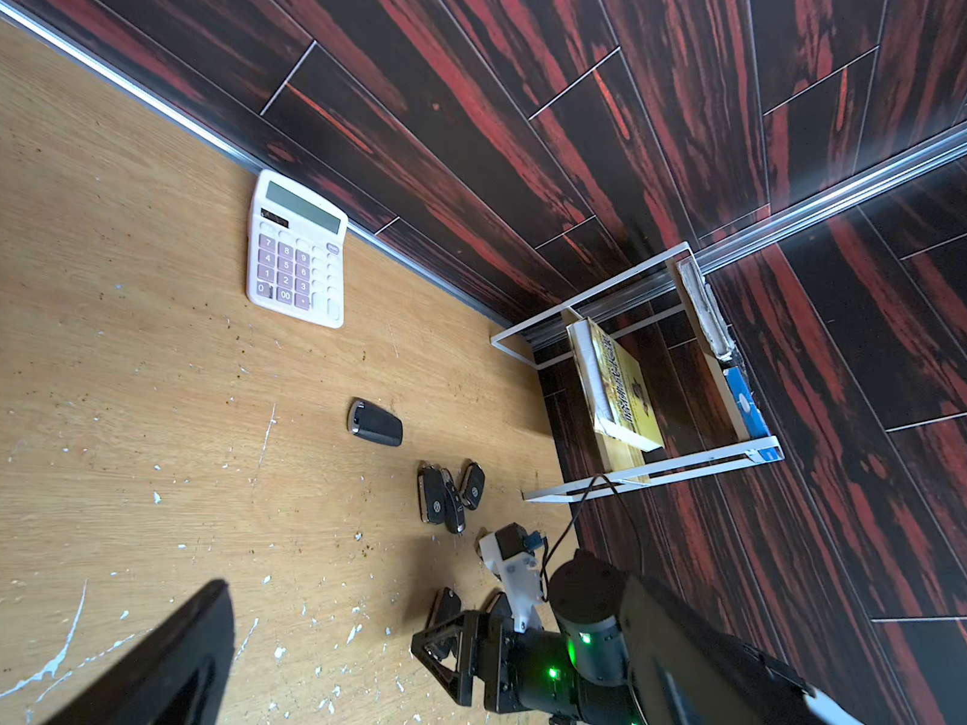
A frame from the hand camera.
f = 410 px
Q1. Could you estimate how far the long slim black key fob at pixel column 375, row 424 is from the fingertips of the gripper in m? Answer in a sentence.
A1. The long slim black key fob at pixel column 375, row 424 sits 0.389m from the gripper's fingertips.

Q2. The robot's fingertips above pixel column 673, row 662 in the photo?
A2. Yes.

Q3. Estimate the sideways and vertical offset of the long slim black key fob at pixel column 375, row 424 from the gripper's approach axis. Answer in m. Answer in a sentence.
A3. To line the gripper up with the long slim black key fob at pixel column 375, row 424 in its own frame, it should move 0.056m left and 0.185m down.

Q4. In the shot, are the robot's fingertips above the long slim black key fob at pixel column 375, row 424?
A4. No.

